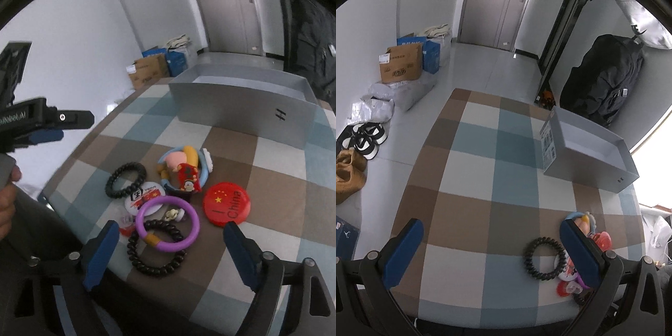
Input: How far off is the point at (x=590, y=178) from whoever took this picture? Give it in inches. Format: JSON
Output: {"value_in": 8.9}
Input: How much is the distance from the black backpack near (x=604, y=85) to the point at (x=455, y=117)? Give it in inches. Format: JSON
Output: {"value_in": 18.6}
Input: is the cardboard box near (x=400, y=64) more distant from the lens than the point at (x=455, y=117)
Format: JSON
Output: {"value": true}
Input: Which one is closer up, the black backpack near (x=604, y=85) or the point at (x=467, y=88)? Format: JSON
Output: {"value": "black backpack near (x=604, y=85)"}
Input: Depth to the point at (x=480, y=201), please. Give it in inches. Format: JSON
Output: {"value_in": 7.1}
